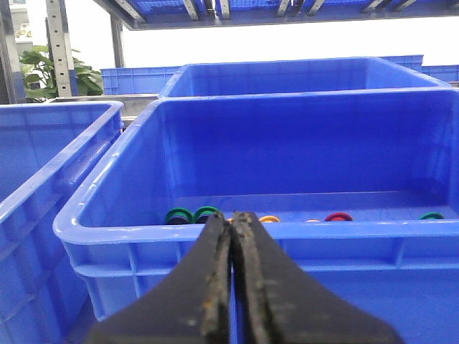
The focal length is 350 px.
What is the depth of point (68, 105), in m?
0.50
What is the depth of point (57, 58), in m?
1.30
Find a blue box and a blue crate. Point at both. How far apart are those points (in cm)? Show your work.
Blue box: at (447, 73), depth ≈ 180.9 cm
Blue crate: at (353, 73), depth ≈ 79.5 cm
Gap in the image plane ≈ 86.3 cm
Depth gap = 180.9 − 79.5 = 101.4 cm
Distance = √(gap in the image plane² + depth gap²) = √(86.3² + 101.4²) = 133.2 cm
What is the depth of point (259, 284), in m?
0.07
